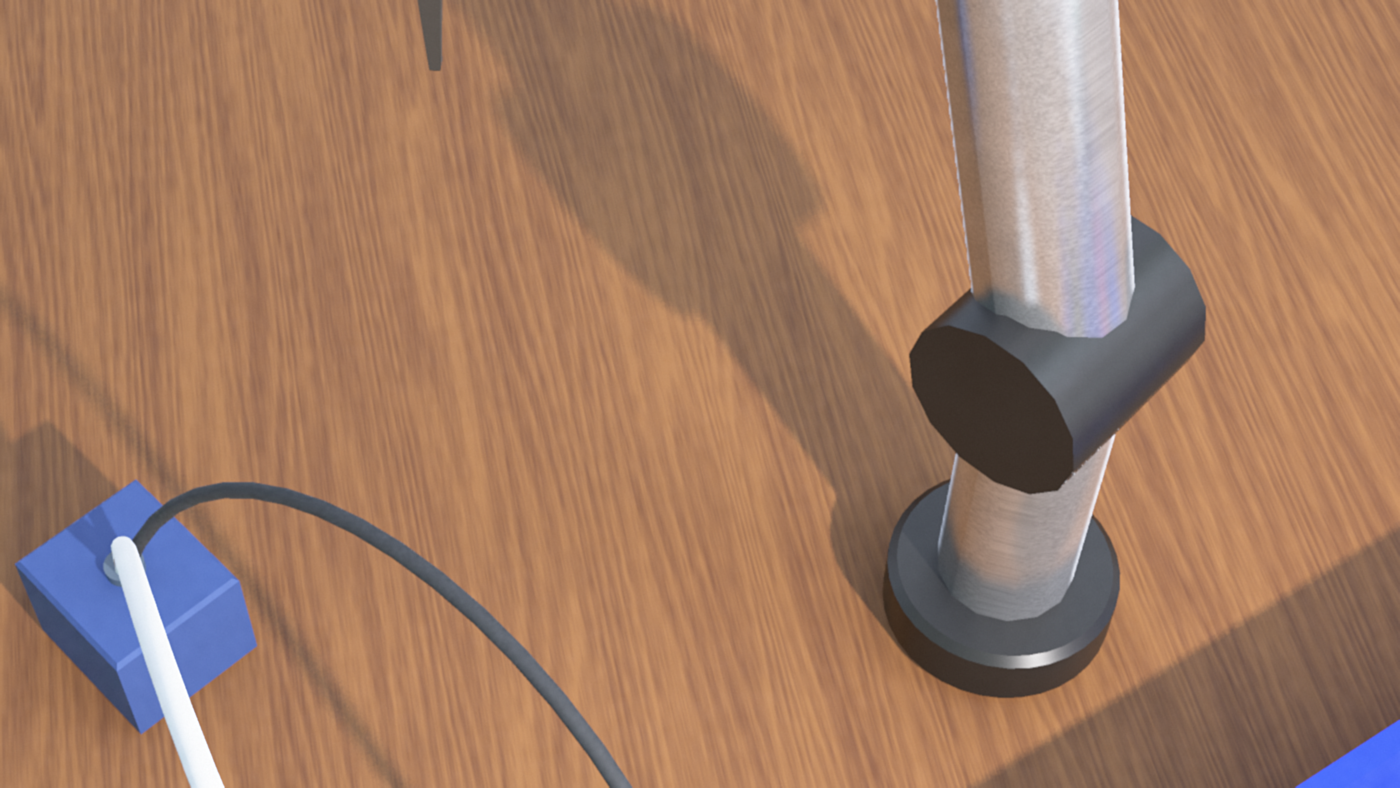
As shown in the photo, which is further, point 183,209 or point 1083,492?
point 183,209

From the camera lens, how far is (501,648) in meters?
0.747

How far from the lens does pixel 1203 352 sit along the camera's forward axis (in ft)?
3.691

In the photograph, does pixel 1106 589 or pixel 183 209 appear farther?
pixel 183 209

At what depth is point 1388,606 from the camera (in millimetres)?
1035

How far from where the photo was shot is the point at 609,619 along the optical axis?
102.2cm

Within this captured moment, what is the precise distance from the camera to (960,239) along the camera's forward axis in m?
1.168

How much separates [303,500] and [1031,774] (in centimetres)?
36.4

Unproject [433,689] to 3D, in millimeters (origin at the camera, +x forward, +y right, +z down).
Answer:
(998, -121, 135)

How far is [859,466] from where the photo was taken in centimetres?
107.7

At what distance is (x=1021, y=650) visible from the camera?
0.976 metres

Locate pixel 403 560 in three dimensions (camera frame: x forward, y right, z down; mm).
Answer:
(771, -104, 59)

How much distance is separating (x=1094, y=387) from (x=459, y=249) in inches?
17.01

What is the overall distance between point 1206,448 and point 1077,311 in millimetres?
292

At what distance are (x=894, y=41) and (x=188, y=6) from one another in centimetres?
40.7

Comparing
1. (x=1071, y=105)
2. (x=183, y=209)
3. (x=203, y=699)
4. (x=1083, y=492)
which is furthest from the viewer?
(x=183, y=209)

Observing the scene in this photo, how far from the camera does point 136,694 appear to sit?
956 mm

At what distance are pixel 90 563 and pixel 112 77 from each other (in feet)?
1.213

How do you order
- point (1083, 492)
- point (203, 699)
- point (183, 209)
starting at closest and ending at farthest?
1. point (1083, 492)
2. point (203, 699)
3. point (183, 209)

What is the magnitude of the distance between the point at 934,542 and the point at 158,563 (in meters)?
0.350

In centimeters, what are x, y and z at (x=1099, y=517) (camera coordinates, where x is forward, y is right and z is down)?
(106.2, 19.4, 6.0)

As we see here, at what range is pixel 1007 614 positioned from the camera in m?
0.981

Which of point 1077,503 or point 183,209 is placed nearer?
point 1077,503
